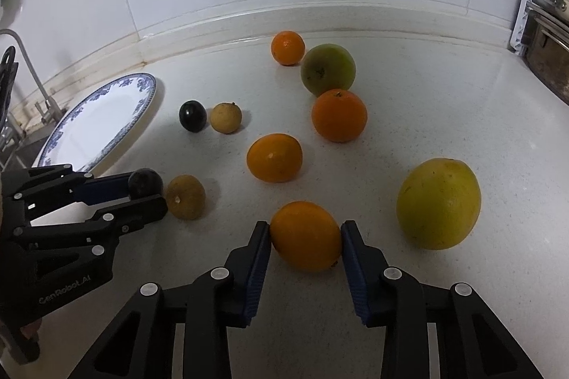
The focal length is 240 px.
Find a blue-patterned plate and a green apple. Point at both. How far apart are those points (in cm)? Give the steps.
Blue-patterned plate: at (116, 114), depth: about 23.3 cm
Green apple: at (329, 67), depth: about 18.9 cm
Offset in the image plane: about 25.7 cm
Depth offset = 23.3 - 18.9 = 4.4 cm
Straight-line distance = sqrt(offset in the image plane^2 + depth offset^2) = sqrt(25.7^2 + 4.4^2) = 26.1 cm
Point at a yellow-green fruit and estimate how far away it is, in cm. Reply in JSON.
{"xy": [439, 203], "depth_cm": 9.9}
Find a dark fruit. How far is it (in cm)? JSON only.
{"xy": [193, 115], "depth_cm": 18.9}
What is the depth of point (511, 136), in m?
0.177
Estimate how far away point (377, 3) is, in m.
0.309
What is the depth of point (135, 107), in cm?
22.9
